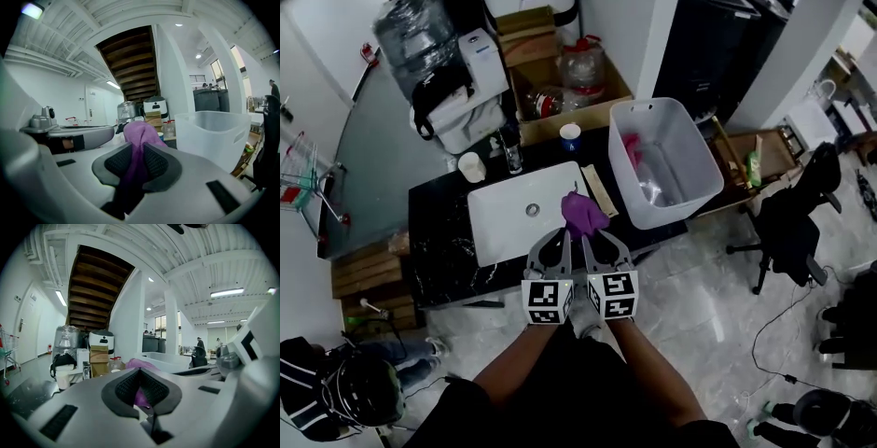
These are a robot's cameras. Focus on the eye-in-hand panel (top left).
**The surface at 159,75 vs the surface at 153,120: how much deeper into the scene is the first? Report lengths in feet. Roughly is fine. Tell me briefly.**
Depth difference is 3 feet.

**Guess how far the surface at 139,101 is from the lens. Report lengths in feet. Roughly is fine. Tell me briefly.**
Roughly 8 feet.

**The surface at 95,99 or the surface at 192,79, farther from camera? Tell me briefly.**
The surface at 192,79 is further.

**Which sits in front relative to the camera, the surface at 95,87 or the surface at 125,63? Tell me briefly.**
The closer one is the surface at 125,63.

